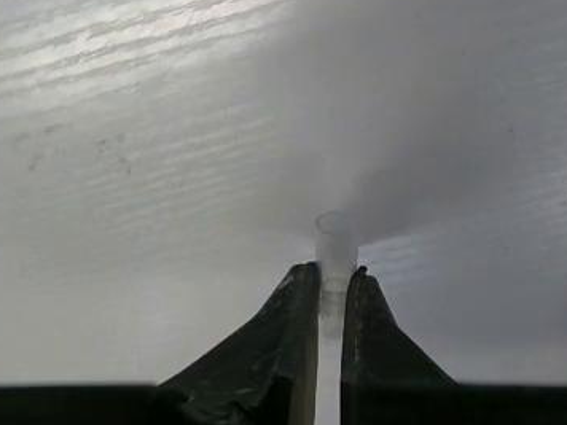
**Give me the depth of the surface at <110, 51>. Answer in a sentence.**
The distance from the camera to the surface at <110, 51> is 14.9 cm.

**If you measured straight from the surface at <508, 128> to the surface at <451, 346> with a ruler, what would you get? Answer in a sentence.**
In the real scene, the surface at <508, 128> and the surface at <451, 346> are separated by 6.5 cm, point to point.

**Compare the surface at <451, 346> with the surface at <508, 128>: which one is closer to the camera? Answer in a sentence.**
Checking the surface at <451, 346> against the surface at <508, 128>, the one with less depth is the surface at <508, 128>.

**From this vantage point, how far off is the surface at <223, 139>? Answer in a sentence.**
The camera is separated from the surface at <223, 139> by 15.6 cm.

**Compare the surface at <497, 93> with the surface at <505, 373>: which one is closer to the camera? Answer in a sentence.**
In the comparison between the surface at <497, 93> and the surface at <505, 373>, the closer to the camera is the surface at <497, 93>.

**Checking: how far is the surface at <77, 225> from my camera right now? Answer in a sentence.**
From the lens, the surface at <77, 225> is about 16.9 cm away.

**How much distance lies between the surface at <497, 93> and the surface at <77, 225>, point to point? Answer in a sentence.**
Taking depth into account, the surface at <497, 93> and the surface at <77, 225> are 11.1 cm apart.

